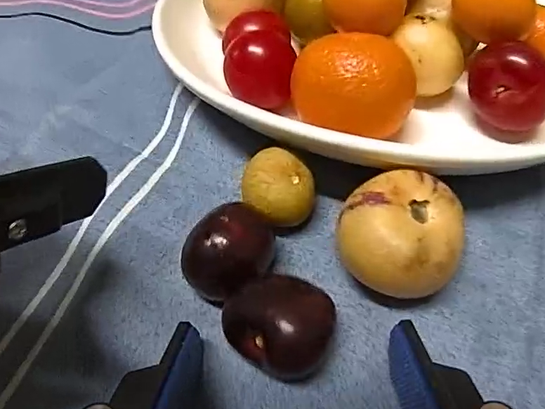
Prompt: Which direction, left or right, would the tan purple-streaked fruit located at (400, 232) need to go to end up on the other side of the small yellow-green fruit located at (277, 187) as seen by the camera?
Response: Left.

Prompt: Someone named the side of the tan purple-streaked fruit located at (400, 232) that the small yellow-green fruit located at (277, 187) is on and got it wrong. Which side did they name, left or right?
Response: Right.

